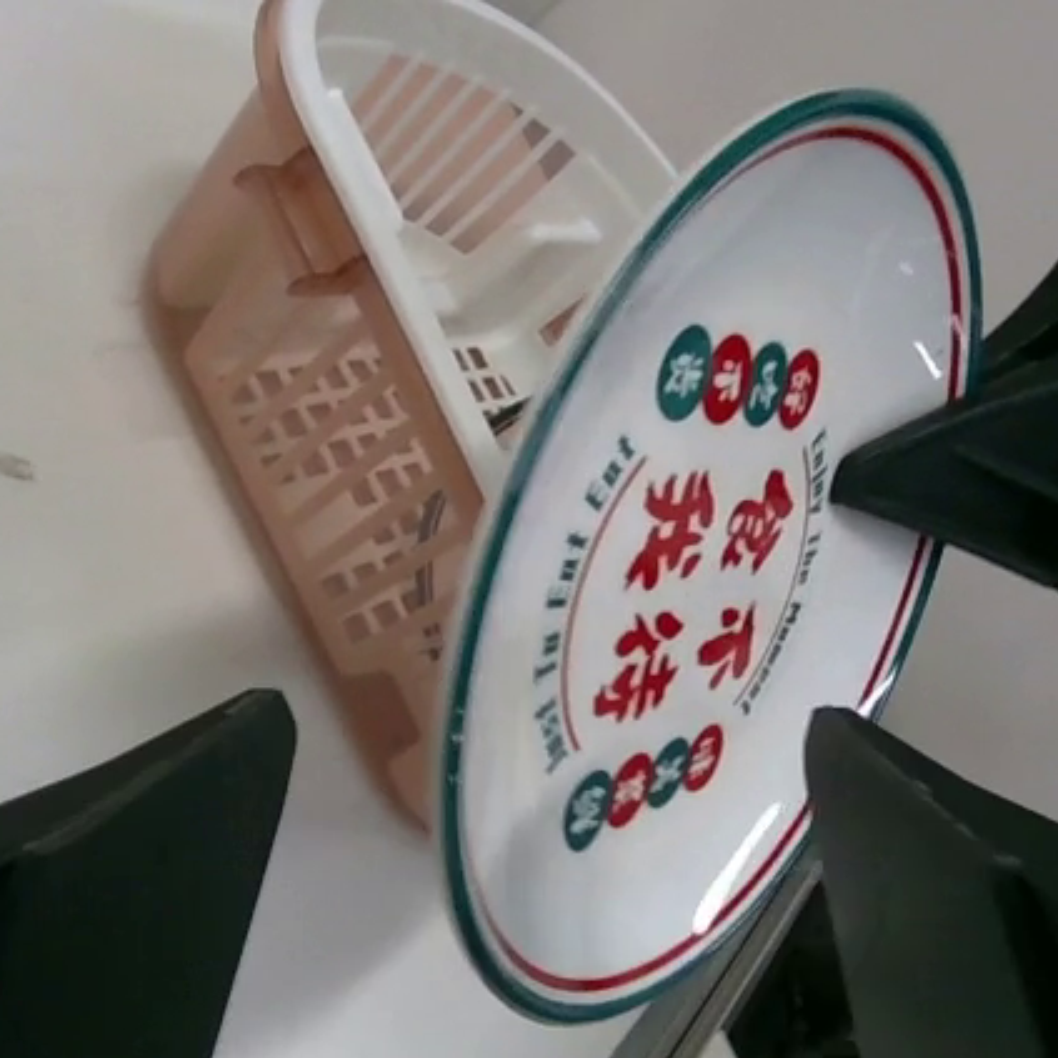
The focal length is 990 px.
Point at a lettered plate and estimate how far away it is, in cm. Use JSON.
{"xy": [669, 599], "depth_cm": 21.7}
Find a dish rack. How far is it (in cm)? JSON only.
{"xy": [378, 256], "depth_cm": 34.5}
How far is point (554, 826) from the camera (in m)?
0.205
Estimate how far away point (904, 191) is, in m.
0.207
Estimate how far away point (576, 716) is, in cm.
20.2
